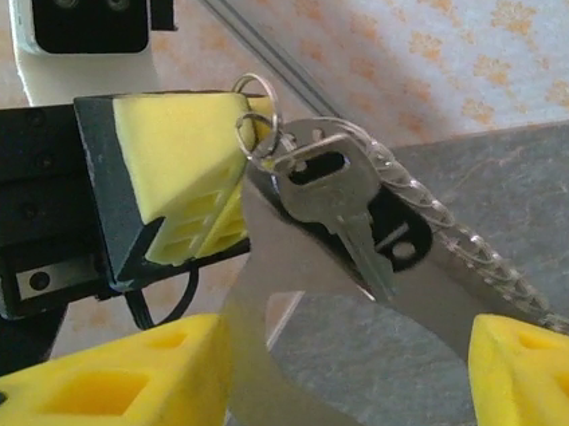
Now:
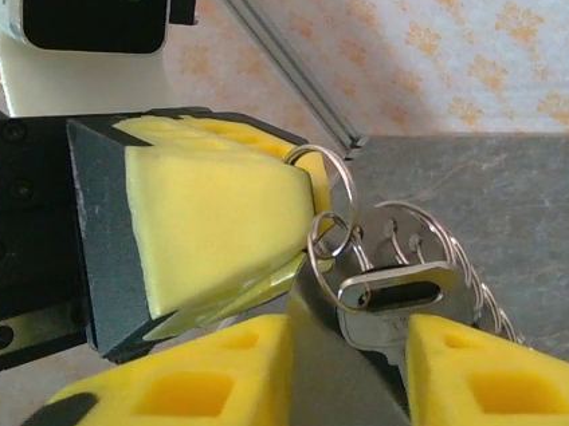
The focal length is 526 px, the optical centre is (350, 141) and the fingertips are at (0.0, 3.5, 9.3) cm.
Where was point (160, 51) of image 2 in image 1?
[147, 53]
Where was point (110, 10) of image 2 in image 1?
[102, 19]
